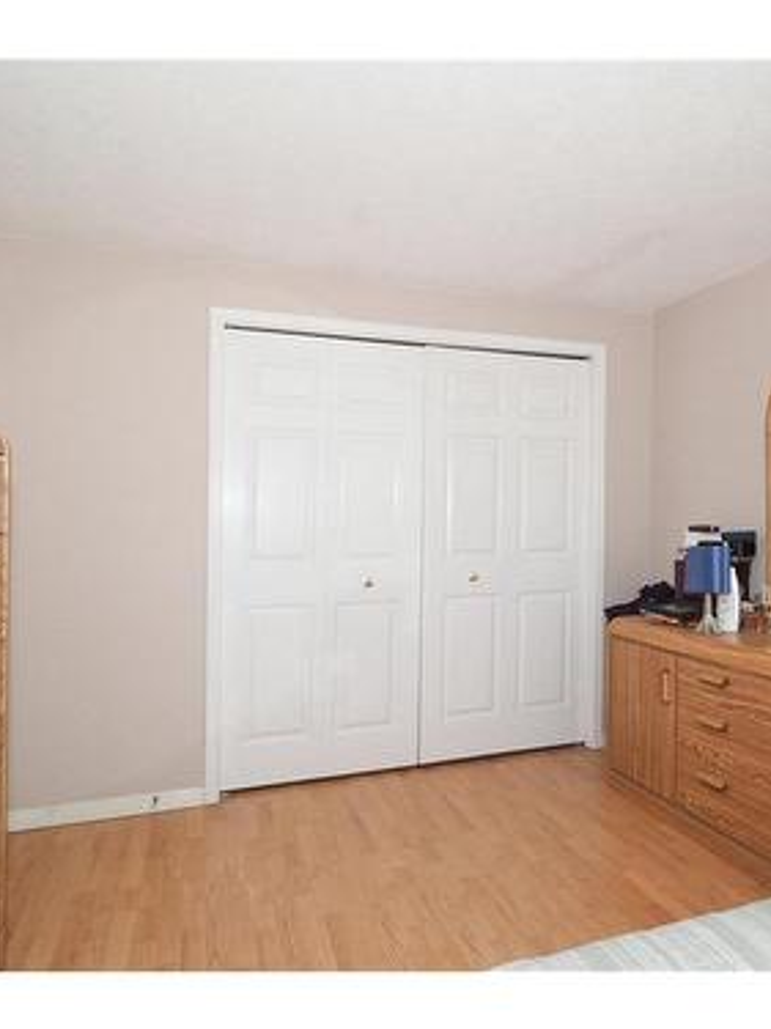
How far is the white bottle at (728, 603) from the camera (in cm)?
265.4
